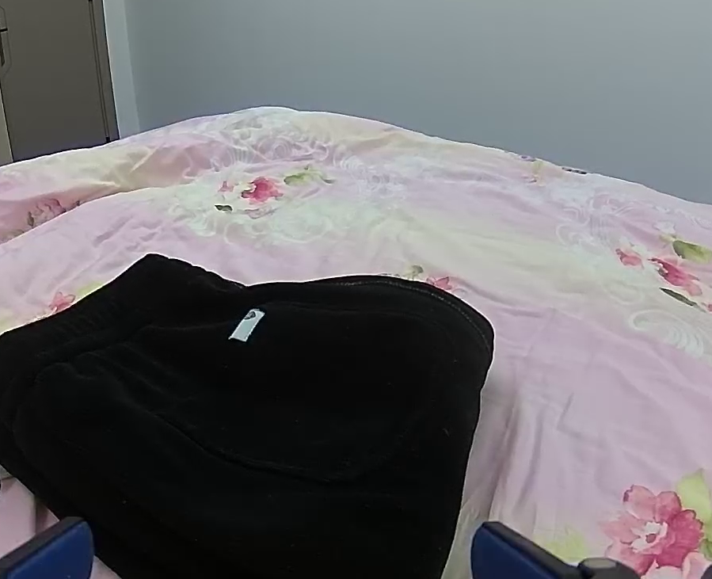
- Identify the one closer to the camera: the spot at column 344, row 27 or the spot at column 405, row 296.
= spot at column 405, row 296
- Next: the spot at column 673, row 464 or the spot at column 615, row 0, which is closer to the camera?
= spot at column 673, row 464
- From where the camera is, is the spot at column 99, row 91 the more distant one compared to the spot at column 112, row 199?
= yes
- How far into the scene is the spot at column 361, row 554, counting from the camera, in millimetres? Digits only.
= 240
